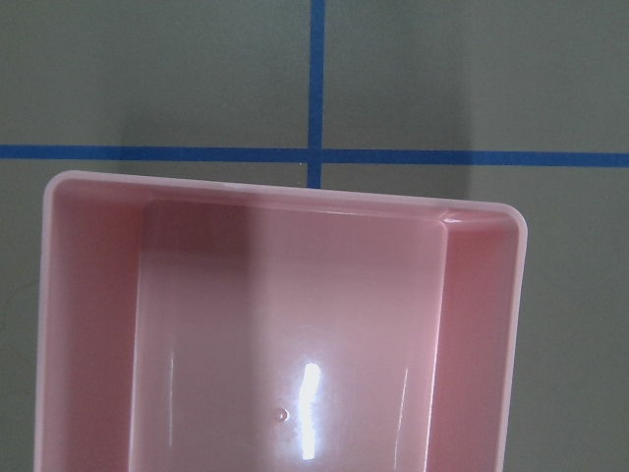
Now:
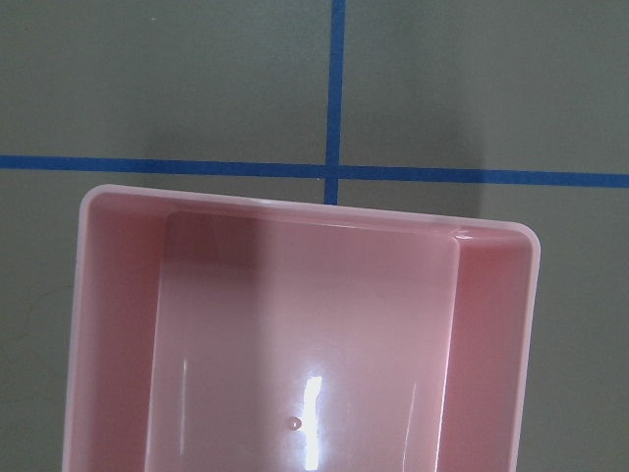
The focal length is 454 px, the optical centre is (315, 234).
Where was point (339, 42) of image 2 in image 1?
[320, 20]
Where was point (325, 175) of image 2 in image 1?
[308, 159]
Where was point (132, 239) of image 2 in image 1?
[105, 228]
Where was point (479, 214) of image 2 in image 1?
[466, 197]
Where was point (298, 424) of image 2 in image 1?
[284, 415]
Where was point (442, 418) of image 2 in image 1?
[432, 407]
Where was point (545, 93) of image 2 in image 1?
[535, 70]
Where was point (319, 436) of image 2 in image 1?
[307, 427]
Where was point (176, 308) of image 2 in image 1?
[156, 299]
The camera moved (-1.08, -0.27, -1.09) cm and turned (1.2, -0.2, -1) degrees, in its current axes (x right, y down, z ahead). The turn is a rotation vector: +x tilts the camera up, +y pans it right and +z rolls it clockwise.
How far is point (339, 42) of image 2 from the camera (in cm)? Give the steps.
Match in image 1: (320, 20)
Lens distortion: small
Corrected for the turn = (320, 20) rotated by (-1.2, 0.2, 1) degrees = (325, 32)
Disparity in x = 325 - 339 = -14 px
Pixels from centre = 325 - 315 = 10 px
Depth = (focal length * move right - pixels from centre * move ahead) / disparity = (454 * (-1.08) - 10 * (-1.09)) / (-14) = (-490.32 - (-10.9)) / (-14) = -479.42 / (-14) = 34.2 cm
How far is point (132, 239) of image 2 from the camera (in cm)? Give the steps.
Match in image 1: (105, 228)
Lens distortion: small
Corrected for the turn = (105, 228) rotated by (-1.2, 0.2, 1) degrees = (107, 234)
Disparity in x = 107 - 132 = -25 px
Pixels from centre = 107 - 315 = -208 px
Depth = (focal length * move right - pixels from centre * move ahead) / disparity = (454 * (-1.08) - (-208) * (-1.09)) / (-25) = (-490.32 - 226.72) / (-25) = -717.04 / (-25) = 28.7 cm
